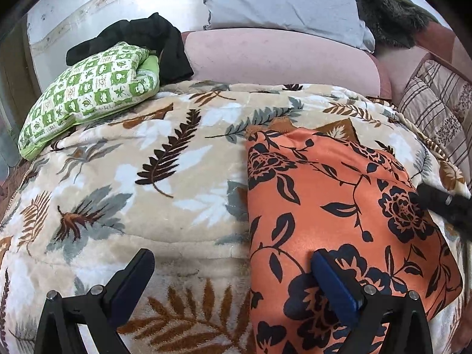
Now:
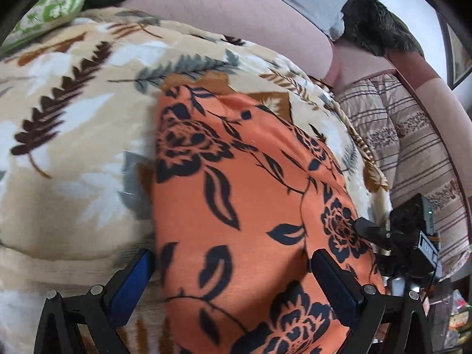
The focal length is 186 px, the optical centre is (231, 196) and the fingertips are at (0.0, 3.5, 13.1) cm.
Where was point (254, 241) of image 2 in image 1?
[311, 211]
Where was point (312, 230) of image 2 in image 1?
[365, 210]
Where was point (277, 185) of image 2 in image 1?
[331, 180]
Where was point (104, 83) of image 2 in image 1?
[203, 139]
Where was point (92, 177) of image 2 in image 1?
[204, 196]
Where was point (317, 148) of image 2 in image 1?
[374, 154]
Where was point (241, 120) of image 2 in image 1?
[306, 147]
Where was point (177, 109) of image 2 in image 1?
[258, 147]
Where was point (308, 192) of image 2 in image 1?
[361, 184]
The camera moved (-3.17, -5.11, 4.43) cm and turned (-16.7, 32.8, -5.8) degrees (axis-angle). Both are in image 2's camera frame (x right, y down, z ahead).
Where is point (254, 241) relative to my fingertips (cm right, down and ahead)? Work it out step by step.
In image 1: (311, 211)
Lens distortion: small
Without the rotation = (311, 211) rotated by (16.7, -32.8, 5.8) degrees = (201, 158)
Disparity in y = 158 - 241 = -83 px
Pixels from centre = 158 - 196 = -38 px
Depth = (focal length * move down - pixels from centre * move ahead) / disparity = (186 * (-5.11) - (-38) * 4.43) / (-83) = (-950.46 - (-168.34)) / (-83) = -782.12 / (-83) = 9.4 cm
Right of the camera = (x - centre x) * depth / focal length = (254 - 231) * 9.4 / 186 = 1.2 cm
Down from the camera = (y - centre y) * depth / focal length = (241 - 196) * 9.4 / 186 = 2.3 cm
From the fingertips = (right, down, depth) - fingertips = (1.2, 2.3, 9.4) - (0.0, 3.5, 13.1) = (1.2, -1.2, -3.7) cm
Would the fingertips close on that exact spot? no
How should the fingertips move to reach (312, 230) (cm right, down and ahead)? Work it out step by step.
In image 1: (365, 210)
Lens distortion: too large to triangulate
Depth by eye ~ 12.8 cm
Right of the camera ~ 6.1 cm
Down from the camera ~ 2.5 cm
From the fingertips = (right, down, depth) - fingertips = (6.1, 2.5, 12.8) - (0.0, 3.5, 13.1) = (6.1, -1.0, -0.3) cm
Would the fingertips close on that exact spot? no
